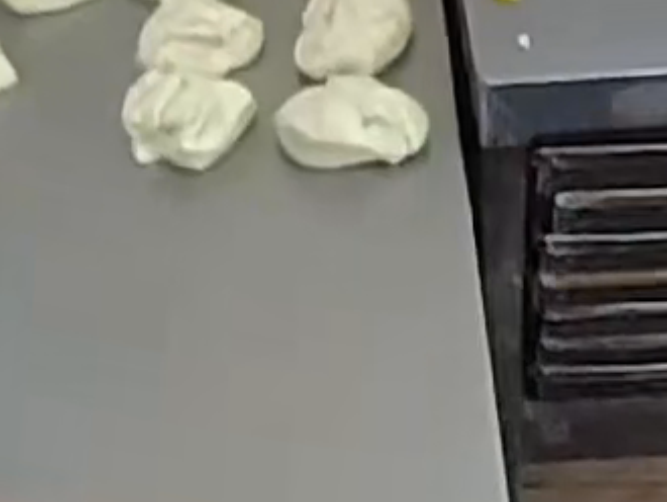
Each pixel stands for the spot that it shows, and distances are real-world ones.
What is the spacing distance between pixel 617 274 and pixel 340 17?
0.951ft

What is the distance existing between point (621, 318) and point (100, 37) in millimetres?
482

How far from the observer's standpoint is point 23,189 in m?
1.061

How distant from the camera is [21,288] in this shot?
1.096 meters

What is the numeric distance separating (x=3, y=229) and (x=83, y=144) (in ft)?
0.319

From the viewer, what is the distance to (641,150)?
3.070 ft

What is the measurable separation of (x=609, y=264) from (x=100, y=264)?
416 millimetres

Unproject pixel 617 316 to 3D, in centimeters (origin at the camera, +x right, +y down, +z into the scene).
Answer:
(22.5, 5.2, 104.6)

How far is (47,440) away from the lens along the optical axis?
114.8 cm

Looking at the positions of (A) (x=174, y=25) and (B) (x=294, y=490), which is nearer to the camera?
(A) (x=174, y=25)

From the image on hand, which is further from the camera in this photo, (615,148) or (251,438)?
(251,438)

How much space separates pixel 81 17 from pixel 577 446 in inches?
22.17

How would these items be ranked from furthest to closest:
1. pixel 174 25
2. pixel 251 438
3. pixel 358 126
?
pixel 251 438, pixel 174 25, pixel 358 126

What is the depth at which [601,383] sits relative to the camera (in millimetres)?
1111

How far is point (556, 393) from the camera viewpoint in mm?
1121

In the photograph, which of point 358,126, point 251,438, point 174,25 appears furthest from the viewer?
point 251,438

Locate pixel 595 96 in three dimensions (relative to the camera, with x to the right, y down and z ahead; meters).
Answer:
(0.180, -0.106, 0.908)

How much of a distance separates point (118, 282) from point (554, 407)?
0.388 metres

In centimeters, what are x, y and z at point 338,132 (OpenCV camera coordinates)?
(0.4, -8.3, 92.7)

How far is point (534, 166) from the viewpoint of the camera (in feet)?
3.111

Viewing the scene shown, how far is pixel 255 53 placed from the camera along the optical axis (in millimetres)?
1053

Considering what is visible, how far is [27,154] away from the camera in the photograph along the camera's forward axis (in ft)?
3.451

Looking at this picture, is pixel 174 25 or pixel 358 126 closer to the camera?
pixel 358 126
